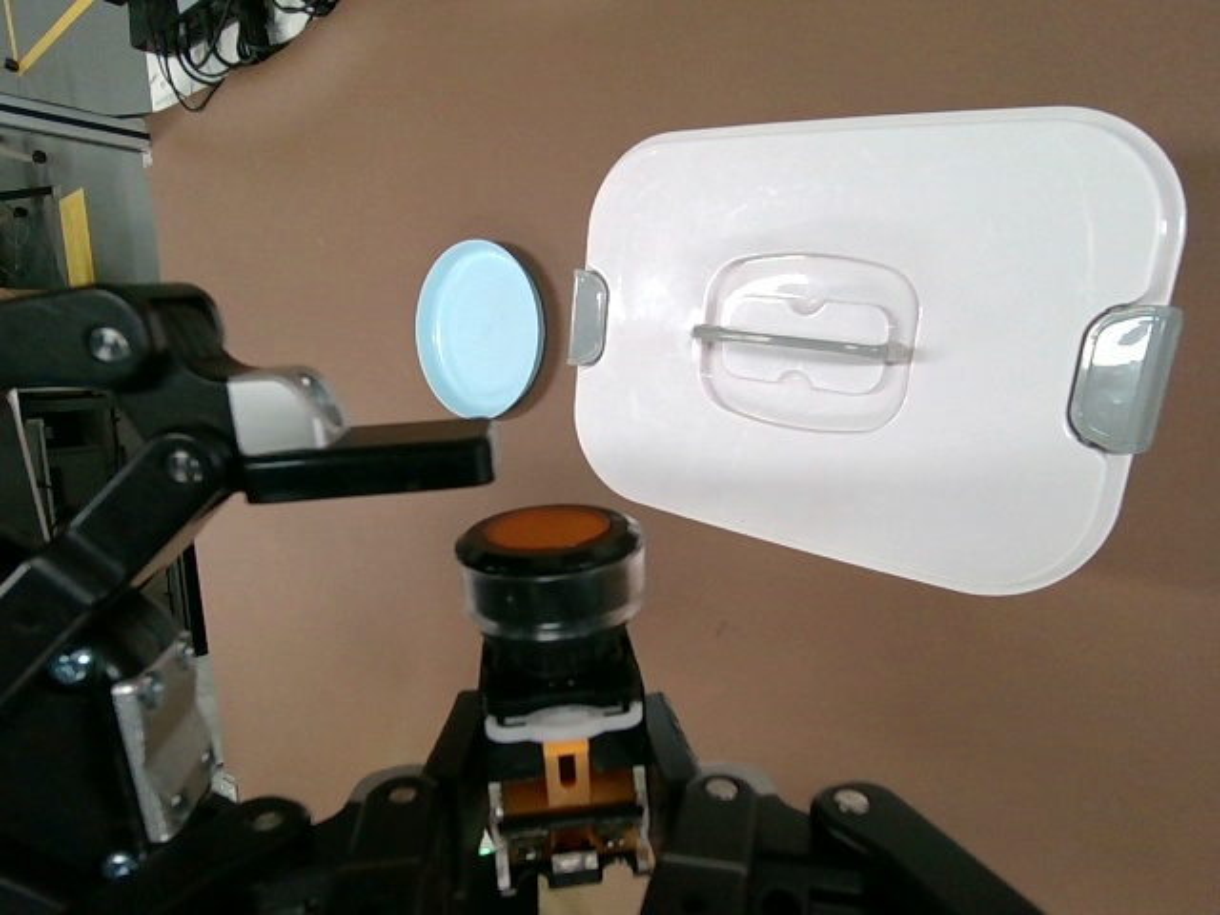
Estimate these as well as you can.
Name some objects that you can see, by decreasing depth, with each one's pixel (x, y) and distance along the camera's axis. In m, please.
- light blue plate: [479, 317]; 0.765 m
- white plastic storage box: [936, 349]; 0.371 m

